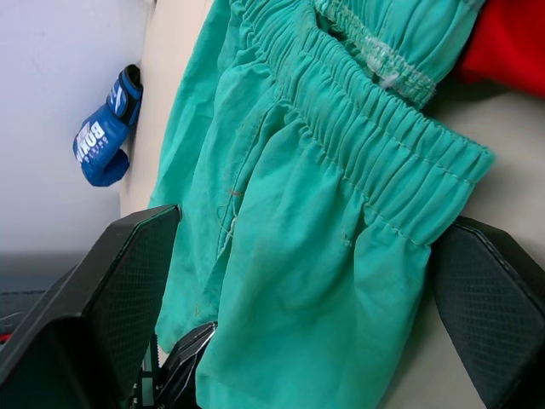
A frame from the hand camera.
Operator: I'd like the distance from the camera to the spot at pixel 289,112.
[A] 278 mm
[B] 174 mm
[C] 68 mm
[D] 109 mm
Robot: [D] 109 mm
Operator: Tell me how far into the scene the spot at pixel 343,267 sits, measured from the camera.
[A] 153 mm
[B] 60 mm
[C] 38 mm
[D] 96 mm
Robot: [D] 96 mm
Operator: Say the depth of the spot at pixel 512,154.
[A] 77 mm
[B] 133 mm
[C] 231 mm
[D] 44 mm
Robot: [A] 77 mm
